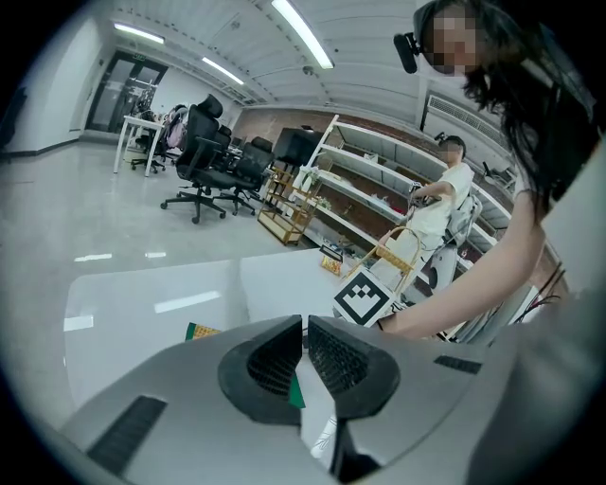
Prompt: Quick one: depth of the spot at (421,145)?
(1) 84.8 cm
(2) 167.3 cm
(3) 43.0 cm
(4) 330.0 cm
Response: (2) 167.3 cm

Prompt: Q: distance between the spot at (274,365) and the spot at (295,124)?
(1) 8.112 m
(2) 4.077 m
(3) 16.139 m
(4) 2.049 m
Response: (2) 4.077 m

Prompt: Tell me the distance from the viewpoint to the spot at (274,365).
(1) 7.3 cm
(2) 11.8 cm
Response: (1) 7.3 cm

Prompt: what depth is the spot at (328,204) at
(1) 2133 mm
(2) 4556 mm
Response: (1) 2133 mm

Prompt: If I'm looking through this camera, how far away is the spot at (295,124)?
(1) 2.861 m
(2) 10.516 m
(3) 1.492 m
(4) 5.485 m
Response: (1) 2.861 m

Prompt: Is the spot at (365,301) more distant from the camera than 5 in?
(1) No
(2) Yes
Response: (2) Yes

